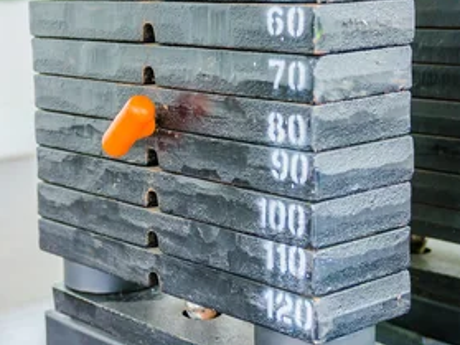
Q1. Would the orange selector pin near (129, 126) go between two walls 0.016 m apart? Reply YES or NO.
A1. NO

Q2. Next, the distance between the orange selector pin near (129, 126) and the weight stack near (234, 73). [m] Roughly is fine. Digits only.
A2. 0.10

